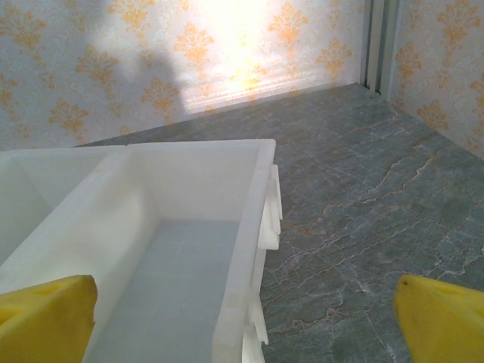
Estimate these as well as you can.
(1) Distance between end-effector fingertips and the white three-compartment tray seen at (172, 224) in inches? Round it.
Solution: 7 inches.
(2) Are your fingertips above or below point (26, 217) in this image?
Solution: Below.
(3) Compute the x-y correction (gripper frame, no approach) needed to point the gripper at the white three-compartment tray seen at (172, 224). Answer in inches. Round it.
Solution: 3 inches left; 3 inches down.
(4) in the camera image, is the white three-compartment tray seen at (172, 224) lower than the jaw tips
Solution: No.
